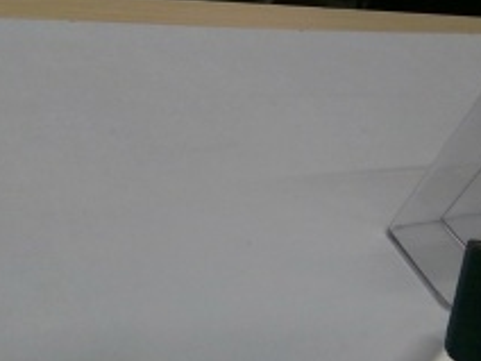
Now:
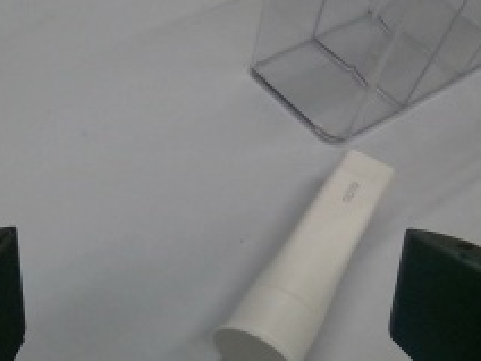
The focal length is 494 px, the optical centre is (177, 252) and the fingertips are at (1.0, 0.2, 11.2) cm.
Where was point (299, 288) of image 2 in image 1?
out of view
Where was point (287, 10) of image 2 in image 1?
[432, 190]
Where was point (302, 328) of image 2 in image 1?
out of view
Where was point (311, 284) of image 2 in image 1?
out of view
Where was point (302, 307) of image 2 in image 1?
out of view
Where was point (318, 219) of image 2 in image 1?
out of view
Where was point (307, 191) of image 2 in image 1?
[427, 347]
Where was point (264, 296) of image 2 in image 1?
out of view
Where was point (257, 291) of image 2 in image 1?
out of view
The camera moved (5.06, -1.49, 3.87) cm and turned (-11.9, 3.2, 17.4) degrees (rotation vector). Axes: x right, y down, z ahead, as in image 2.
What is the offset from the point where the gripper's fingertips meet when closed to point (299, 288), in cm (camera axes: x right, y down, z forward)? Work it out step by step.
Match in image 1: out of view, so can't triangulate
Depth ≈ 14.5 cm
Right of the camera = (x - centre x) × depth / focal length = (299 - 177) × 14.5 / 494 = 3.6 cm
Down from the camera = (y - centre y) × depth / focal length = (288 - 252) × 14.5 / 494 = 1.1 cm
Offset = (right, down, depth) - fingertips = (3.6, 1.1, 14.5) - (1.0, 0.2, 11.2) = (2.6, 0.9, 3.3) cm
Between the fingers? no
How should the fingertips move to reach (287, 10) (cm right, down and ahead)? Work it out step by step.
Match in image 1: (432, 190)
Lens distortion: small
With the camera's turn undone = (432, 190) rotated by (11.9, -3.2, -17.4) degrees = (367, 12)
Shift in x = 367 - 287 = 80 px
Pixels from centre = 367 - 177 = 190 px
Depth = (focal length × move right - pixels from centre × move ahead) / shift = (494 × 5.06 - 190 × 3.87) / 80 = (2499.64 - 735.3) / 80 = 1764.34 / 80 = 22.1 cm
Right of the camera = (x - centre x) × depth / focal length = (287 - 177) × 22.1 / 494 = 4.9 cm
Down from the camera = (y - centre y) × depth / focal length = (10 - 252) × 22.1 / 494 = -10.8 cm
Offset = (right, down, depth) - fingertips = (4.9, -10.8, 22.1) - (1.0, 0.2, 11.2) = (3.9, -11.0, 10.9) cm
Between the fingers? no
